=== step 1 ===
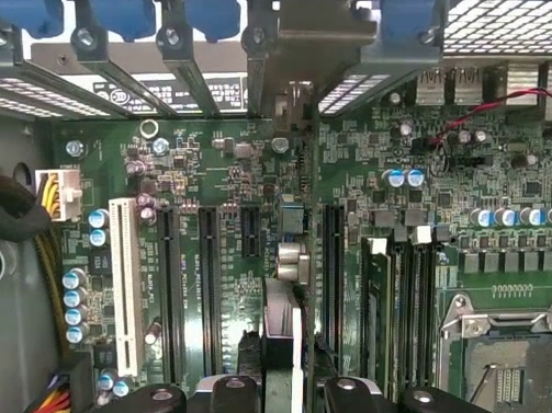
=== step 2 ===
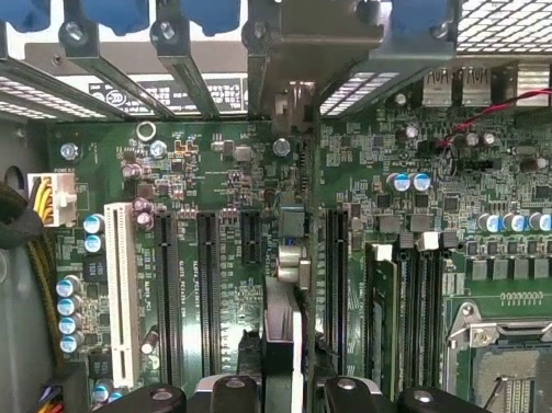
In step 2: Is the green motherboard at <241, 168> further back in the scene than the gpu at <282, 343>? Yes.
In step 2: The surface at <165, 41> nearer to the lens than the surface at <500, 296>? Yes.
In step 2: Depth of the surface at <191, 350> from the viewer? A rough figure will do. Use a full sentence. The estimated depth of the surface at <191, 350> from the camera is 21 cm.
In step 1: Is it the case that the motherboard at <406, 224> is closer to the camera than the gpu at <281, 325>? No.
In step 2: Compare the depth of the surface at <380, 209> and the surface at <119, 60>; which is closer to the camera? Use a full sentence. Between the surface at <380, 209> and the surface at <119, 60>, the lens is nearest to the surface at <119, 60>.
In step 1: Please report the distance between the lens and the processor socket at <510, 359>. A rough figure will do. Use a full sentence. The processor socket at <510, 359> has a depth from the camera of 23 cm.
